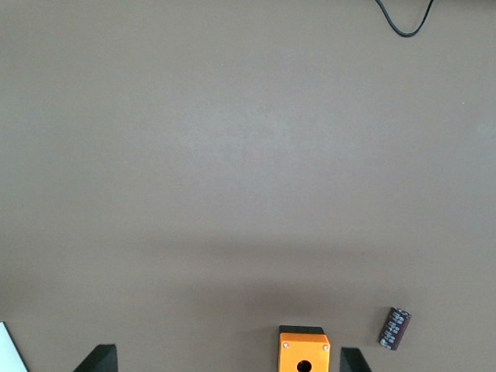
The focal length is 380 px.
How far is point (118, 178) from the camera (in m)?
0.589
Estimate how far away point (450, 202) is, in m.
0.593
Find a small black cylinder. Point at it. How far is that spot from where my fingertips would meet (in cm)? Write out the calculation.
Where the fingertips would meet: at (232, 356), depth ≈ 16.4 cm
Small black cylinder: at (394, 328), depth ≈ 59.0 cm
Forward = object depth - fingertip depth = 59.0 - 16.4 = 42.6 cm
Right of the fingertips ≈ 22.5 cm
Down from the fingertips ≈ 11.2 cm
Straight-line distance = √(forward² + right² + down²) = √(42.6² + 22.5² + 11.2²) = 49.5 cm
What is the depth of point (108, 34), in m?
0.567
